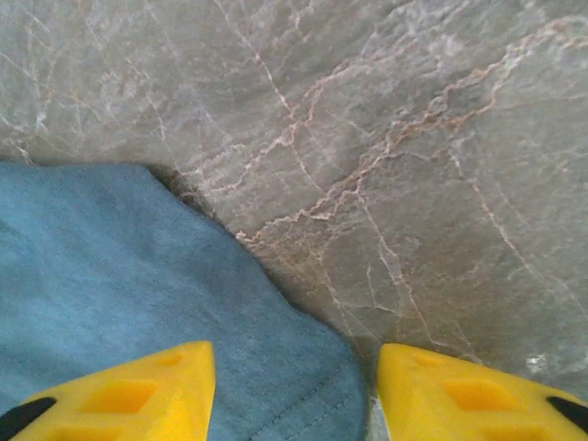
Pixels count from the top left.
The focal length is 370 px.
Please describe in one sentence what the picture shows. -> The picture shows a piece of blue fabric lying on a grey-brown, stone-like surface with pale veins, with two yellow gripper fingers visible at the bottom edge.
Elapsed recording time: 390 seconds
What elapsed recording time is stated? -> The stated elapsed recording time is 390 seconds.
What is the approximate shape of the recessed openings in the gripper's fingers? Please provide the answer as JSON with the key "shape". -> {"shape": "rectangular"}
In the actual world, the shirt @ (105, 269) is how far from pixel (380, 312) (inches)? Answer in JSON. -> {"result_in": 3.0}
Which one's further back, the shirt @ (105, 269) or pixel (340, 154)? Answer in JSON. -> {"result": "shirt @ (105, 269)"}
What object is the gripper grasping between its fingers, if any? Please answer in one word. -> Nothing
